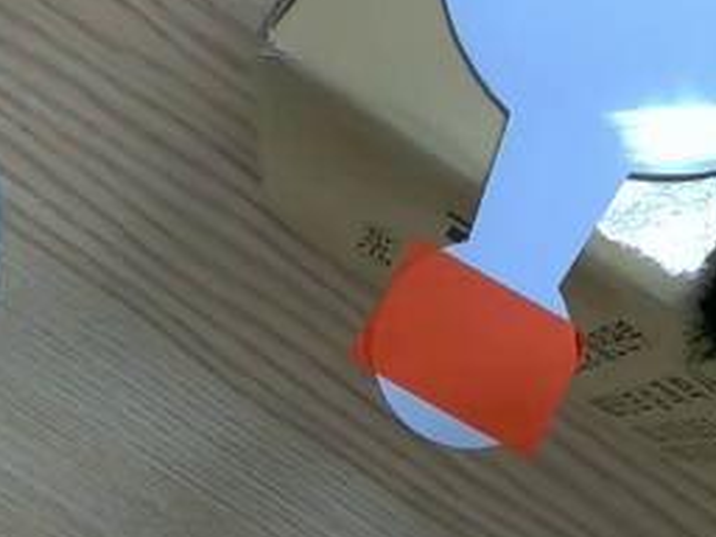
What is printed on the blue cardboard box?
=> The box is brown, with dark printed markings.
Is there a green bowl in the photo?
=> No, there is no green bowl in view.
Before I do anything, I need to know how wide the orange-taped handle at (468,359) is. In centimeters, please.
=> Something like 2.0 cm.
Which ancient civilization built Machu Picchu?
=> The Inca
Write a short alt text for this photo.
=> A pale, shiny object with an orange-red wrap near its rounded end lies over a brown cardboard box on a wood-grain surface.
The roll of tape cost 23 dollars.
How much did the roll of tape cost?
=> 23 dollars
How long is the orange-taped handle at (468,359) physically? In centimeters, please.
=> Best guess, 3.0 cm.
